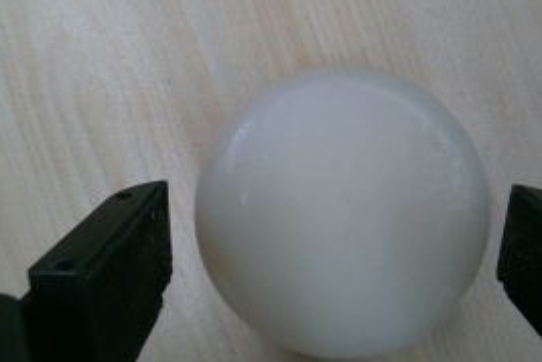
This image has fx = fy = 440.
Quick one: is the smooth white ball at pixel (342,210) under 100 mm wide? yes
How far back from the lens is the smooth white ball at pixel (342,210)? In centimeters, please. approximately 9.2 cm
